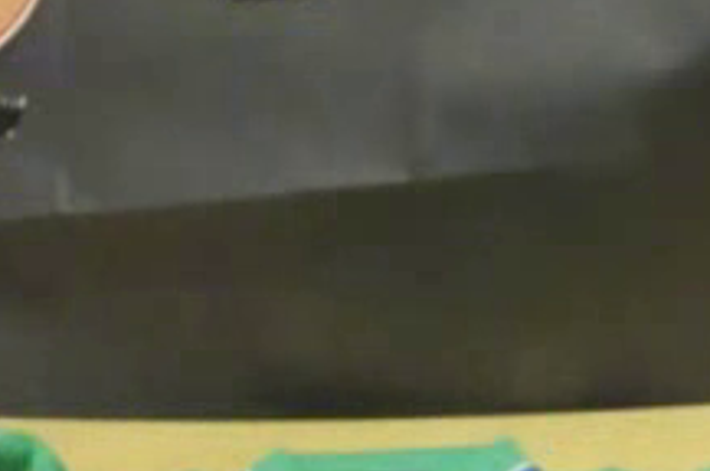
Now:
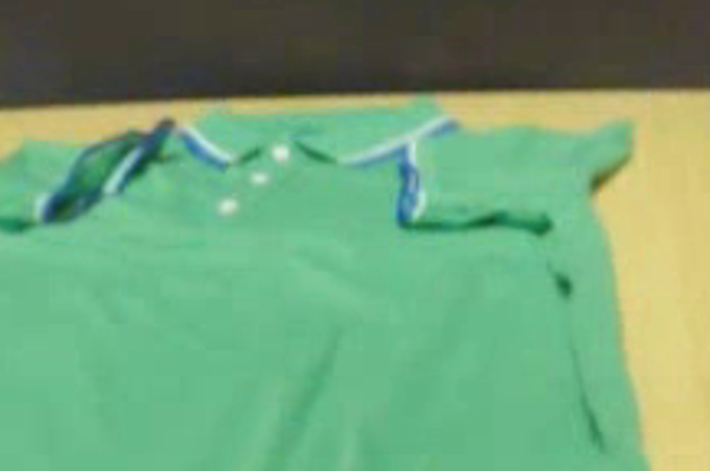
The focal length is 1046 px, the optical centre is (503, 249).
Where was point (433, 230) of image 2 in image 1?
out of view
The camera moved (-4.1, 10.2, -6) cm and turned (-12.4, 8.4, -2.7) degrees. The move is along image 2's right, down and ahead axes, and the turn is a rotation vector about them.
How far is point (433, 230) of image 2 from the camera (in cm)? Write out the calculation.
Same point in image 1: out of view, so can't triangulate
Depth by eye ~ 46.1 cm
